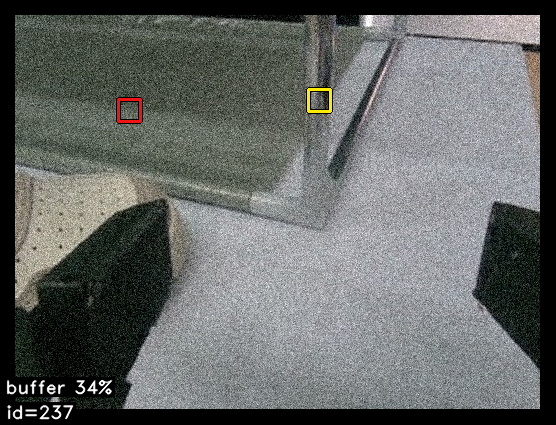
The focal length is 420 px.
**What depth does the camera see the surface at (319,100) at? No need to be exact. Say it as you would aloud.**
Fifteen centimetres

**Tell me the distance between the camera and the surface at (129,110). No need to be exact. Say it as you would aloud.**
Twenty-eight centimetres

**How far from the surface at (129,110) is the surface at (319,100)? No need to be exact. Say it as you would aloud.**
Eighteen centimetres

